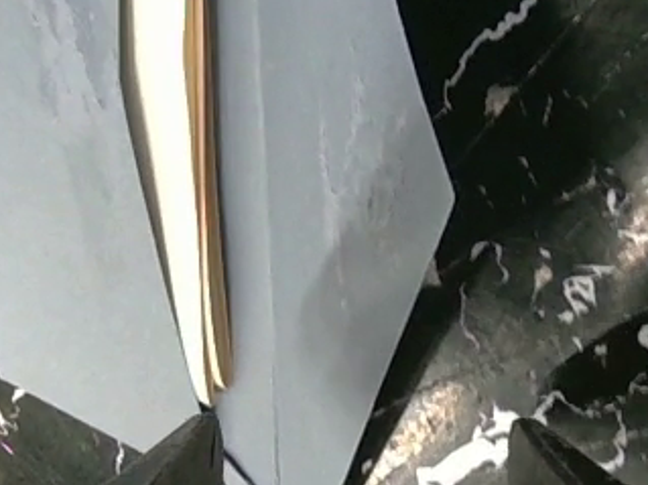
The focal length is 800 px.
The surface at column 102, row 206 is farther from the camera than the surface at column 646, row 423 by 0.055 metres.
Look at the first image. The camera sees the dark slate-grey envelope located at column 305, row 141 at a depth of 0.151 metres.
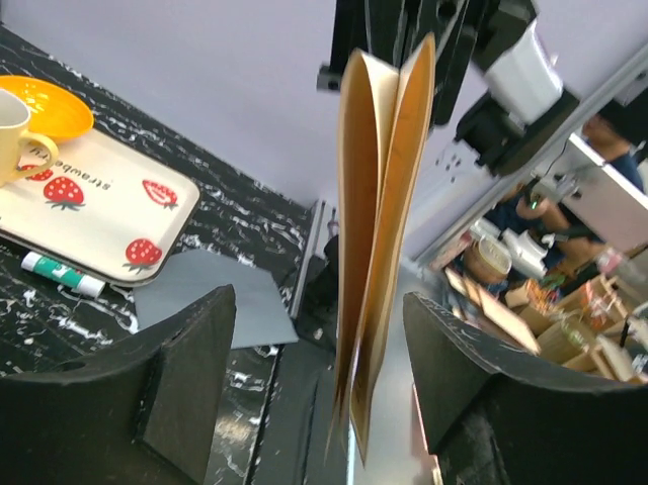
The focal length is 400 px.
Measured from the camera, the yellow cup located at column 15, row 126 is 0.420 metres away.
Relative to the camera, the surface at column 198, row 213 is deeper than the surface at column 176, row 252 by 0.086 metres.
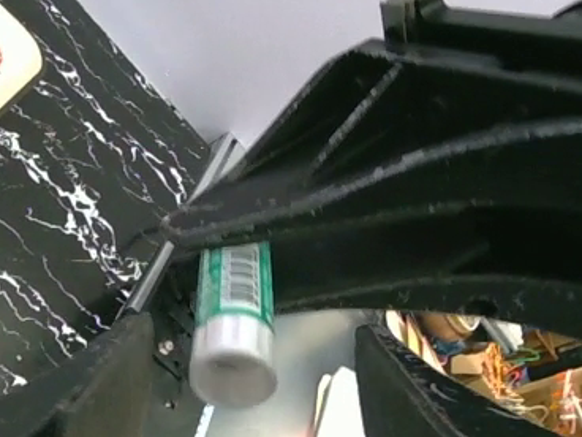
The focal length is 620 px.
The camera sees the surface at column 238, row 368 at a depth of 0.133 metres.
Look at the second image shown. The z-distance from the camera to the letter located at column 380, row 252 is 0.103 metres.
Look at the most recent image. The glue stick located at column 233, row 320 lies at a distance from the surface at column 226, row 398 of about 0.018 metres.
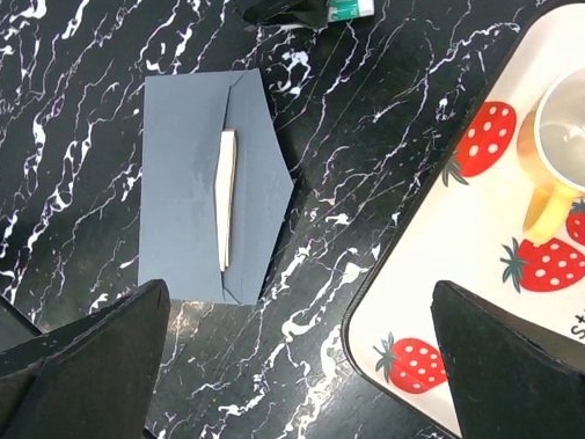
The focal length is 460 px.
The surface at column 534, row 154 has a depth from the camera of 0.283 metres.
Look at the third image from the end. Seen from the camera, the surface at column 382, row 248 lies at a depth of 0.102 metres.
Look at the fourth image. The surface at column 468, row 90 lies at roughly 0.377 metres from the camera.
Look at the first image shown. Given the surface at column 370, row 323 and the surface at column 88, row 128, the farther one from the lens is the surface at column 88, row 128.
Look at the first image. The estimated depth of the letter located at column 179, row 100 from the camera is 0.167 metres.
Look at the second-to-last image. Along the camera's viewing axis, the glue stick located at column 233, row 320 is 0.137 metres out.
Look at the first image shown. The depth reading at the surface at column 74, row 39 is 0.176 metres.
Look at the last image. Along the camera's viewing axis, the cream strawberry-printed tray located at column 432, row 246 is 0.379 metres out.
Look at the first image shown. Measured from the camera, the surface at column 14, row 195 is 0.211 metres away.
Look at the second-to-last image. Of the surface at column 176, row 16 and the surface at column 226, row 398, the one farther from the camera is the surface at column 176, row 16.
